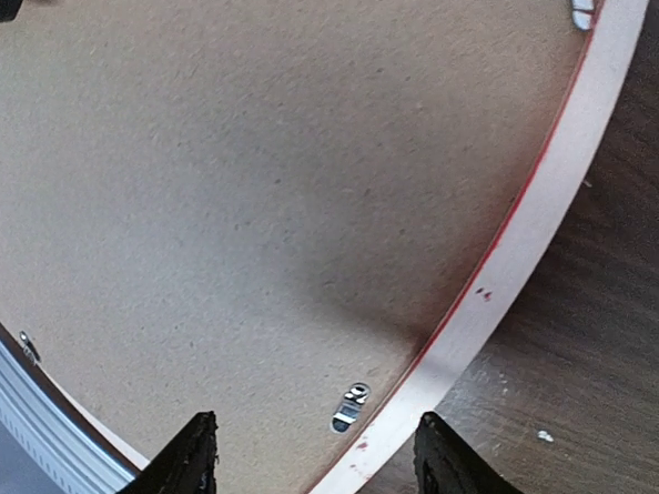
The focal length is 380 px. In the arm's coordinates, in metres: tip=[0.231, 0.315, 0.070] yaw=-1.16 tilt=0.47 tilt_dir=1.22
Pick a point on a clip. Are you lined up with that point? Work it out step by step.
Clip: pixel (350, 406)
Going straight down, the gripper lands at: (358, 366)
Error right in the picture: about -0.002 m
Error up in the picture: about -0.018 m
Picture right, in the arm's axes = (cos(yaw), sin(yaw)) = (cos(-1.16), sin(-1.16)) = (0.399, -0.917)
Picture up, in the arm's axes = (-sin(yaw), cos(yaw)) = (0.917, 0.399)
Move = error right * picture right + error up * picture up = -0.002 * (0.399, -0.917) + (-0.018) * (0.917, 0.399) = (-0.017, -0.005) m
Goal = tip + move = (0.231, 0.315) + (-0.017, -0.005) = (0.214, 0.310) m
Distance to move = sqrt((-0.017)^2 + (-0.005)^2) = 0.018 m
Lined up (within 0.02 m)? 0.018 < 0.02, so yes
